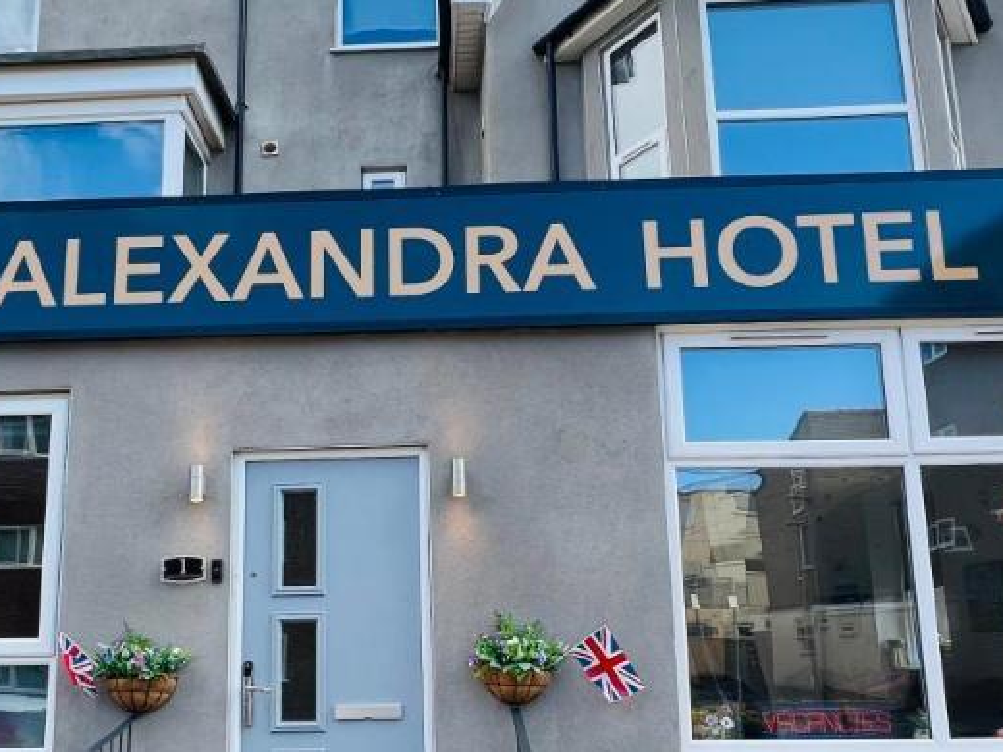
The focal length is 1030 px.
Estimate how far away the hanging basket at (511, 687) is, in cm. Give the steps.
Edge pixels: (479, 682), (553, 682)
Real size ≈ 38.4 cm
Size in the image = 553 - 479 = 74 px
Depth = focal length · real size / size in the image = 1030 · 38.4 / 74 = 534.5 cm
